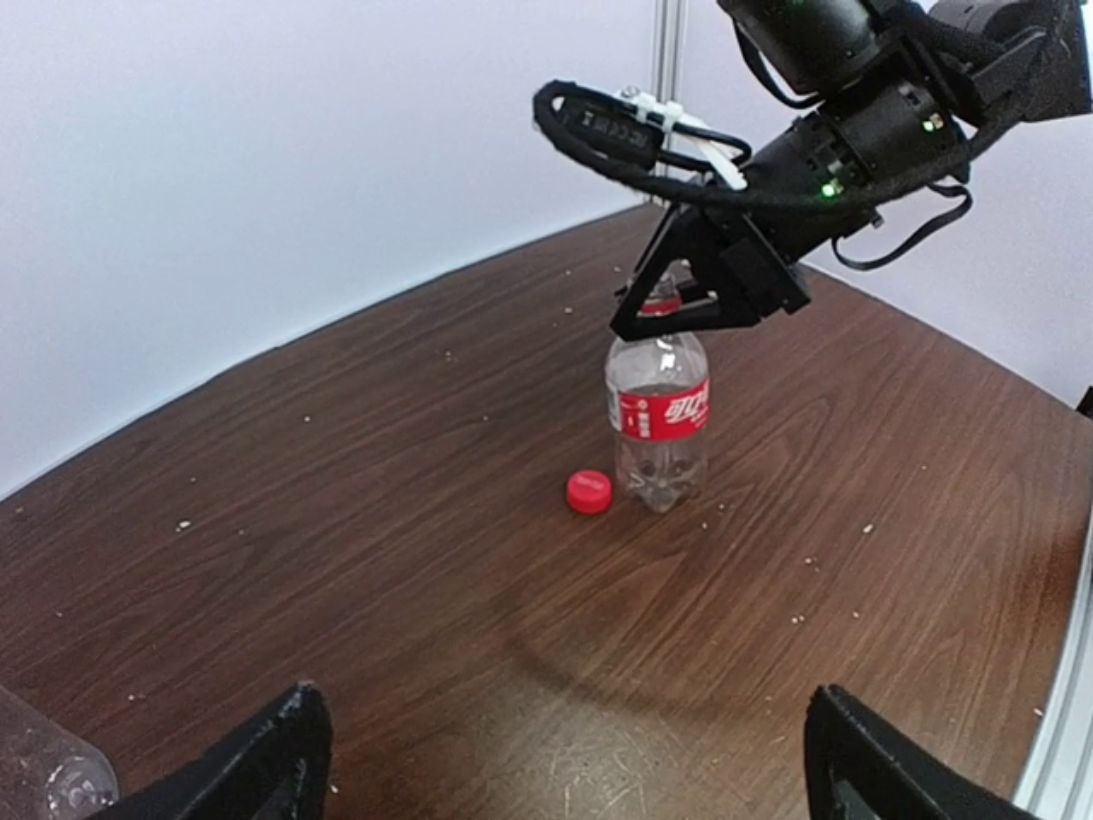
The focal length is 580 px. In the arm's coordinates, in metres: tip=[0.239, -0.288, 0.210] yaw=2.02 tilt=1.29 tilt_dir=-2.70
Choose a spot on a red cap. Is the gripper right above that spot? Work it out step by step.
Red cap: pixel (590, 487)
Spot straight below the gripper: below the picture
Gap right in the picture ≈ 0.017 m
Gap up in the picture ≈ 0.231 m
Picture right, in the arm's axes = (cos(yaw), sin(yaw)) = (cos(2.02), sin(2.02)) = (-0.434, 0.901)
Picture up, in the arm's axes = (-sin(yaw), cos(yaw)) = (-0.901, -0.434)
Move = gap right · picture right + gap up · picture up = 0.017 · (-0.434, 0.901) + 0.231 · (-0.901, -0.434) = (-0.216, -0.085) m
Target = tip + move = (0.239, -0.288) + (-0.216, -0.085) = (0.023, -0.373) m
Length of the move = √((-0.216)² + (-0.085)²) = 0.232 m
Lined up (within 0.02 m)? 0.232 ≥ 0.02, so no
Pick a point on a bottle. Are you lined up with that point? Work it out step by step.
Bottle: pixel (658, 376)
Spot straight below the gripper: below the picture
Gap right in the picture ≈ 0.053 m
Gap up in the picture ≈ 0.230 m
Picture right, in the arm's axes = (cos(yaw), sin(yaw)) = (cos(2.02), sin(2.02)) = (-0.434, 0.901)
Picture up, in the arm's axes = (-sin(yaw), cos(yaw)) = (-0.901, -0.434)
Move = gap right · picture right + gap up · picture up = 0.053 · (-0.434, 0.901) + 0.230 · (-0.901, -0.434) = (-0.230, -0.052) m
Target = tip + move = (0.239, -0.288) + (-0.230, -0.052) = (0.009, -0.340) m
Length of the move = √((-0.230)² + (-0.052)²) = 0.236 m
Lined up (within 0.02 m)? 0.236 ≥ 0.02, so no
